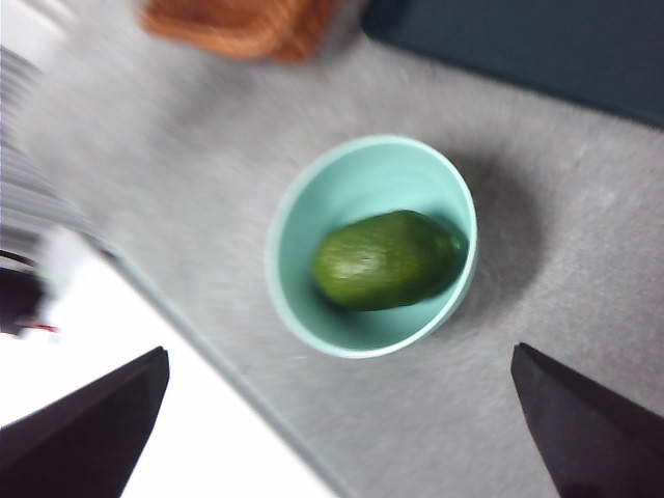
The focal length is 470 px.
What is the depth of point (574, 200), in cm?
25.3
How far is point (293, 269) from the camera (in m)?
0.278
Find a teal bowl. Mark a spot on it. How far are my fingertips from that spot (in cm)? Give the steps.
Where the fingertips would meet: at (344, 360), depth ≈ 12.3 cm
Teal bowl: at (381, 173), depth ≈ 27.9 cm
Ahead = object depth − fingertip depth = 27.9 − 12.3 = 15.6 cm
Right of the fingertips ≈ 2.4 cm
Down from the fingertips ≈ -7.4 cm
Total distance = √(ahead² + right² + down²) = √(15.6² + 2.4² + (-7.4)²) = 17.4 cm
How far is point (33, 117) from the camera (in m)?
0.598
